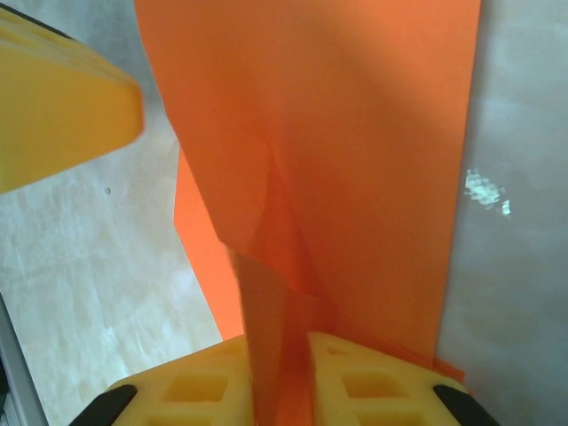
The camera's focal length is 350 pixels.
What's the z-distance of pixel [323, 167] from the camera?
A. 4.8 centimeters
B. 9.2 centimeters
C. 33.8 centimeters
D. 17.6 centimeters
B
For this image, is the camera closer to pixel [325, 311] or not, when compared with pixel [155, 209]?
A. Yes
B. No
A
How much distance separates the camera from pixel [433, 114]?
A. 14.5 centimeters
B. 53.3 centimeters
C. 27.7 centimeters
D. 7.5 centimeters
D
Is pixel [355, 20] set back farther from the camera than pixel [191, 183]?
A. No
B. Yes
A
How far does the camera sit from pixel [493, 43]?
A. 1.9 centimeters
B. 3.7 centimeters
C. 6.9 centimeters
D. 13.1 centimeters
C
